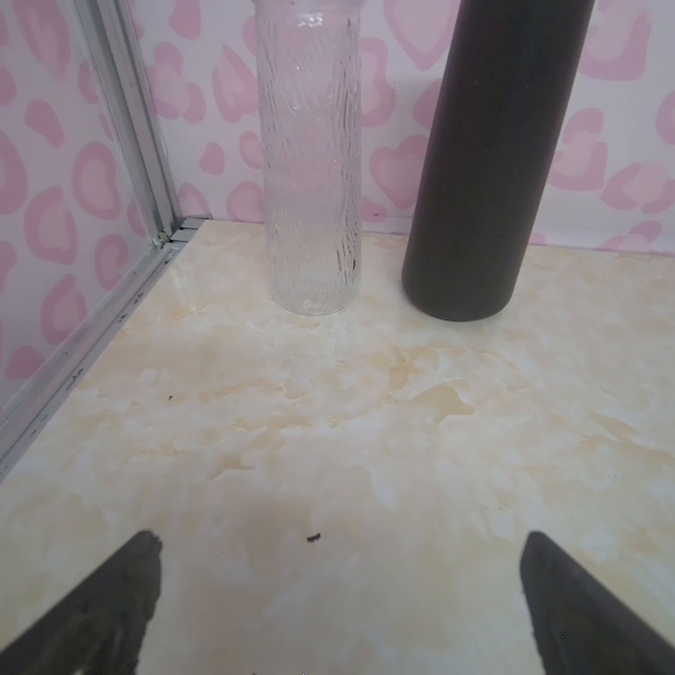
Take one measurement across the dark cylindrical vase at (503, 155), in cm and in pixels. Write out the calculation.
Real span ≈ 8.3 cm
Endpoints: (429, 137), (549, 167)
Span in the image = √((549 − 429)² + (167 − 137)²) = 124 px
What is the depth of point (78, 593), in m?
0.073
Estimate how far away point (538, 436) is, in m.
0.247
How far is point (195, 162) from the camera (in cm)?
44.6
